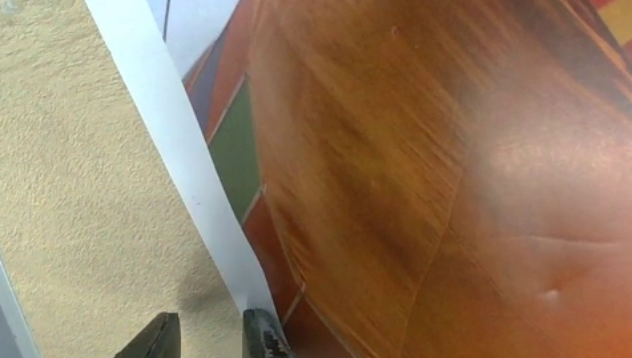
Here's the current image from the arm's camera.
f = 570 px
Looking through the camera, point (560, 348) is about 13 centimeters away.
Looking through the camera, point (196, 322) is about 15 centimeters away.
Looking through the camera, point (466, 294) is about 13 centimeters away.
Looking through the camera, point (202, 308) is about 15 centimeters away.
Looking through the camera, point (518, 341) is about 13 centimeters away.
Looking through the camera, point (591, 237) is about 12 centimeters away.
